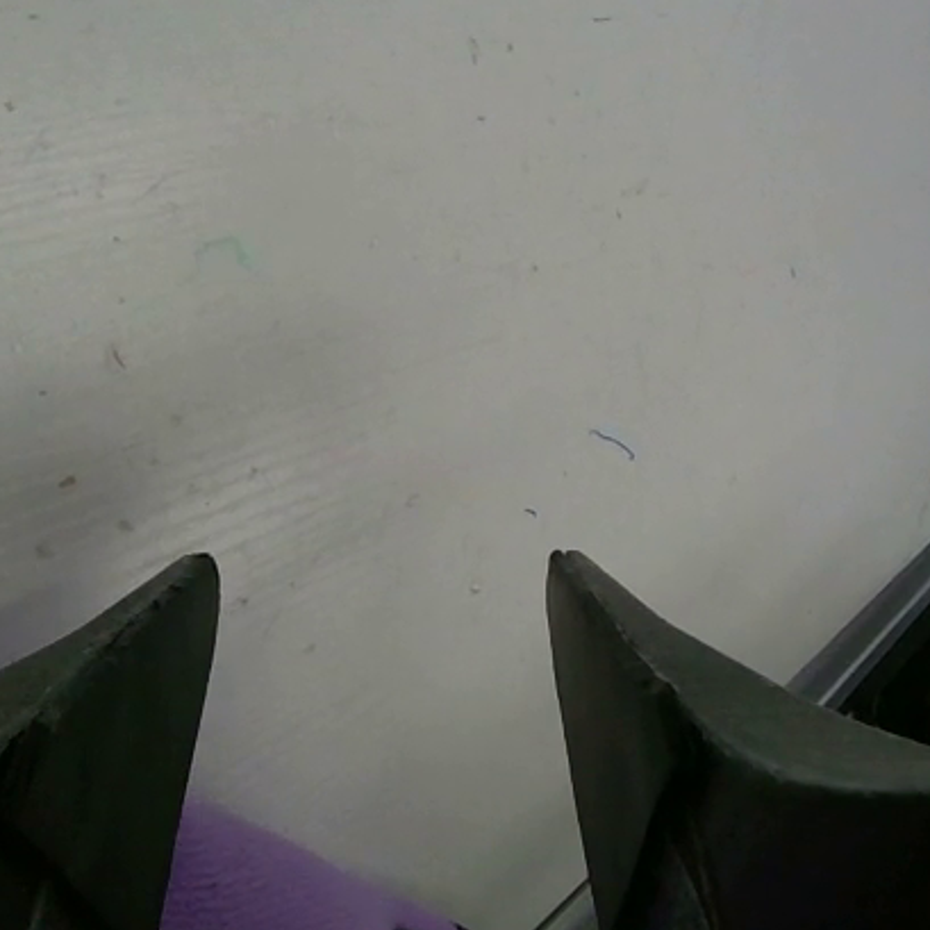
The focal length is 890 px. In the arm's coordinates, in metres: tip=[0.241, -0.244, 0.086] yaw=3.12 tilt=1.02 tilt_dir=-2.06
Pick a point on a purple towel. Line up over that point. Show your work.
Purple towel: at (273, 901)
Spot straight below the gripper: (199, 524)
Offset right in the picture ~ 0.011 m
Offset up in the picture ~ -0.086 m
Picture right, in the arm's axes = (cos(yaw), sin(yaw)) = (cos(3.12), sin(3.12)) = (-1.000, 0.022)
Picture up, in the arm's axes = (-sin(yaw), cos(yaw)) = (-0.022, -1.000)
Move = offset right * picture right + offset up * picture up = 0.011 * (-1.000, 0.022) + (-0.086) * (-0.022, -1.000) = (-0.009, 0.086) m
New position = tip + move = (0.241, -0.244) + (-0.009, 0.086) = (0.232, -0.158) m
Length of the move = sqrt((-0.009)**2 + 0.086**2) = 0.086 m
Lined up already (within 0.02 m)? 0.086 >= 0.02, so no
